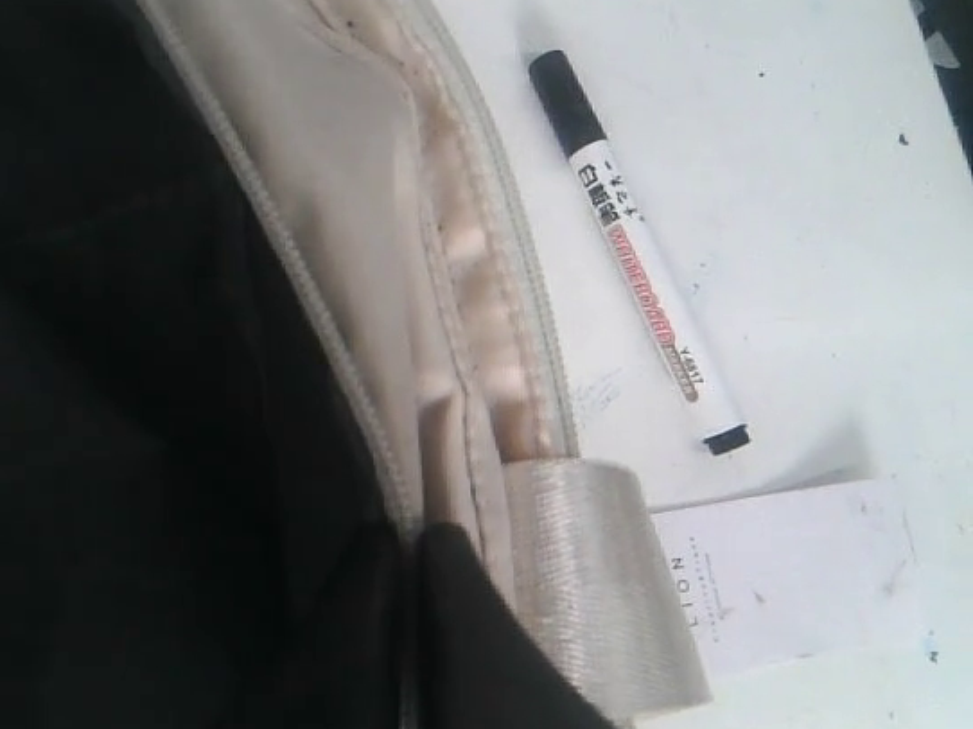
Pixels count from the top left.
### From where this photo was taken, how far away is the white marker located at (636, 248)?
Estimated at 267 mm.

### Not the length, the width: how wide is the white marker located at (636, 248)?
About 13 mm, judging by the image.

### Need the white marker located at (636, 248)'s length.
Roughly 135 mm at its longest.

